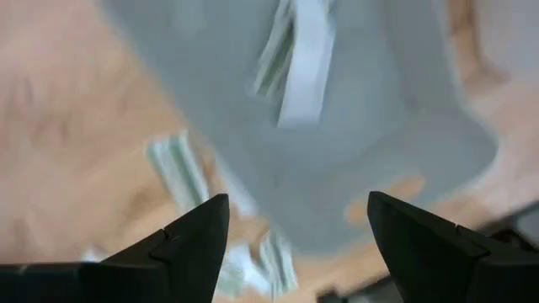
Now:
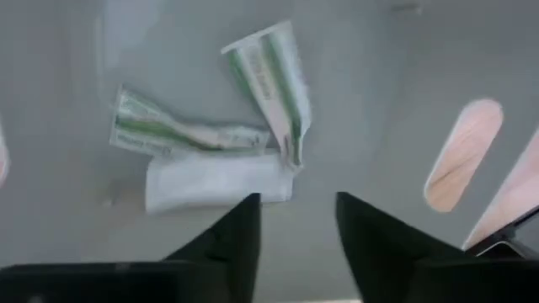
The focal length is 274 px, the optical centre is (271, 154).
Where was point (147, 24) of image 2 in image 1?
out of view
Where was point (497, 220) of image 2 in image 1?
[503, 203]
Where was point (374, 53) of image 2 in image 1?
[430, 24]
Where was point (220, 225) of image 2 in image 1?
on the gripper
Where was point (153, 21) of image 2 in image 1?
out of view
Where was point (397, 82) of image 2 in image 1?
[443, 53]
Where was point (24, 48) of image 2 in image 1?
out of view
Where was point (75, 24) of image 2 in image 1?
out of view
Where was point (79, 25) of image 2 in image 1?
out of view
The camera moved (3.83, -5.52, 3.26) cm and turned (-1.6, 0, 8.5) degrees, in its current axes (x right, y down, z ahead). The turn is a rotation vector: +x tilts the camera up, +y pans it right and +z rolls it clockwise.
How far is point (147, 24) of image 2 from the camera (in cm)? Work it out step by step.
Same point in image 1: out of view, so can't triangulate
Depth ~ 12.8 cm
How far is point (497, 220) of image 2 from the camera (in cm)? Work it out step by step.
Same point in image 1: (503, 203)
Lens distortion: small
Without the rotation = (503, 203) rotated by (1.6, 0, -8.5) degrees = (506, 161)
Parallax in y = 161 - 220 = -59 px
Pixels from centre = 161 - 154 = 7 px
Depth = (focal length * move down - pixels from centre * move ahead) / parallax = (274 * (-5.52) - 7 * 3.26) / (-59) = (-1512.48 - 22.82) / (-59) = -1535.3 / (-59) = 26.0 cm
